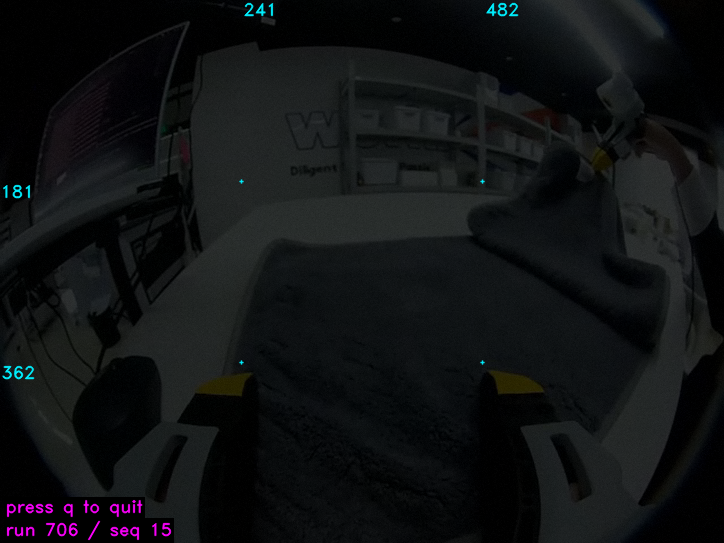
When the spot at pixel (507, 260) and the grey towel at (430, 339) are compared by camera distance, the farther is the spot at pixel (507, 260).
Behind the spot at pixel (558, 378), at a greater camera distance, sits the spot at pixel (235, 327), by 0.07 meters.
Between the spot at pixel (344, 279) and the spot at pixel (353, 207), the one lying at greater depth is the spot at pixel (353, 207).
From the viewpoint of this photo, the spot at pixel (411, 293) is 0.21 meters away.
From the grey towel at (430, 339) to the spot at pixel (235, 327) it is 0.15 meters.
